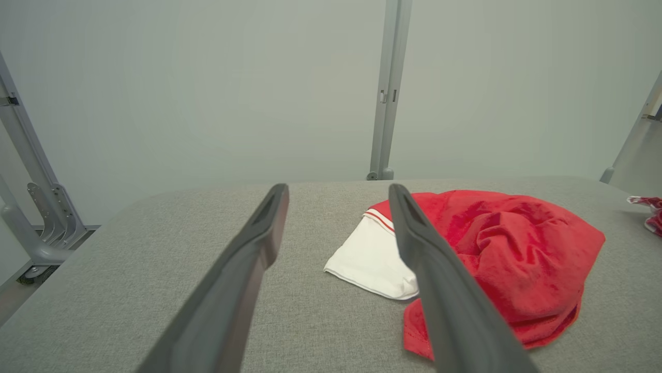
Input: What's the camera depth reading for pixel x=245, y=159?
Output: approximately 30.3 inches
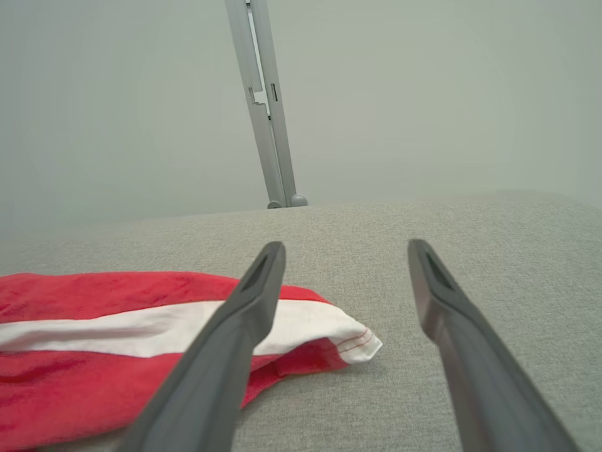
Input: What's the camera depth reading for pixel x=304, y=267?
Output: approximately 12.3 inches
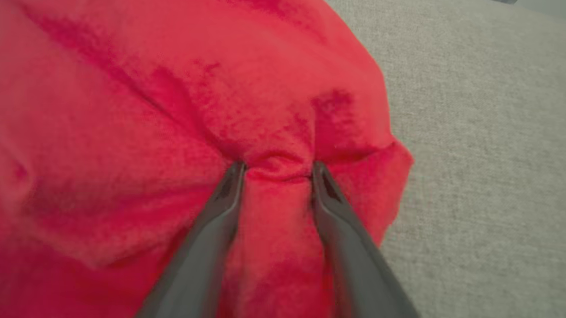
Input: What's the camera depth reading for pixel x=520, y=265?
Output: approximately 3.6 inches
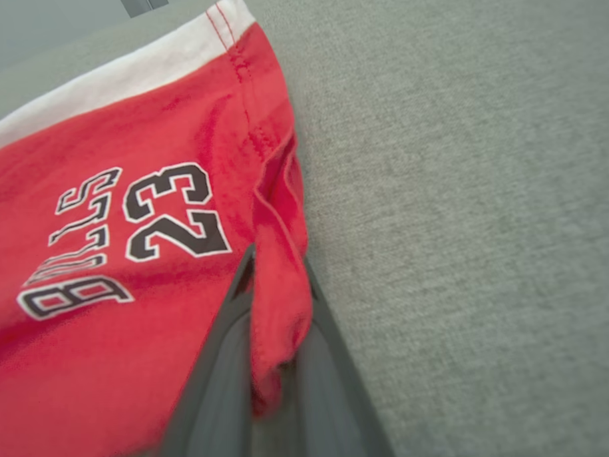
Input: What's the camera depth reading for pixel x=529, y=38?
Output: approximately 5.3 inches
